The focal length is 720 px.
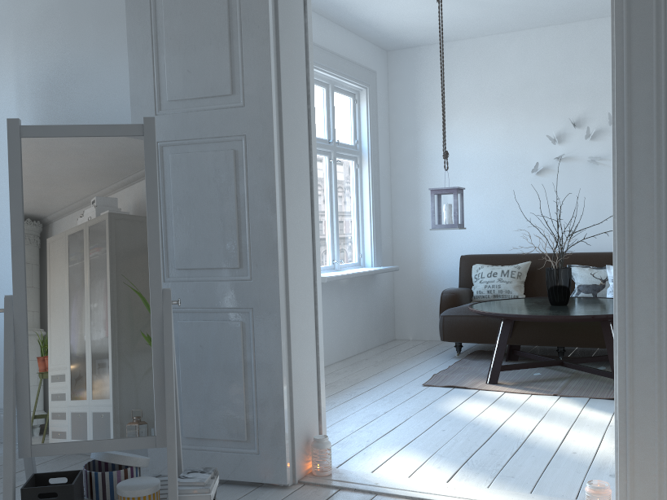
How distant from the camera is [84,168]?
8.15 feet

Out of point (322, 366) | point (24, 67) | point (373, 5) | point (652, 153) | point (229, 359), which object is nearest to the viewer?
point (652, 153)

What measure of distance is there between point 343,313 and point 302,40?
326 centimetres

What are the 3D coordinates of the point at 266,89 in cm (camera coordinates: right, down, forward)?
(-27, -65, 296)

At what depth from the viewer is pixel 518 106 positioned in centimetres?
653

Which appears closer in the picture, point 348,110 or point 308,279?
point 308,279

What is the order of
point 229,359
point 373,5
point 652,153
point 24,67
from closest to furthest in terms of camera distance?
point 652,153
point 229,359
point 24,67
point 373,5

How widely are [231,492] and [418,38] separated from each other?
4.85 metres

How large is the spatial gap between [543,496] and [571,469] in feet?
1.31

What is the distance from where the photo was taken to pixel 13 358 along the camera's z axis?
238 cm

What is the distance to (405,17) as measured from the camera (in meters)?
5.99

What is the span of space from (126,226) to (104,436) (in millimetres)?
720

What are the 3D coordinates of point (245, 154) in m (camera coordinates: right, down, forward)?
(-0.36, -0.39, 3.00)

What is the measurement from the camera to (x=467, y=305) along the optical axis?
5921 mm

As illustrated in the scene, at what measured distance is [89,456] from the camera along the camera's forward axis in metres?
3.56

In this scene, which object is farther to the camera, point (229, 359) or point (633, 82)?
point (229, 359)

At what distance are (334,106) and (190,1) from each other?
10.2ft

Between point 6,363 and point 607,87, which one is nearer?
point 6,363

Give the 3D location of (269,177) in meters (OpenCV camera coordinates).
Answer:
(-0.26, -0.29, 2.97)

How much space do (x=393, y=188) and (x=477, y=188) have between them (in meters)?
0.84

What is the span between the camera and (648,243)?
7.80 ft

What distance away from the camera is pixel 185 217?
3097 millimetres

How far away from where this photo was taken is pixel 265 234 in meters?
2.99
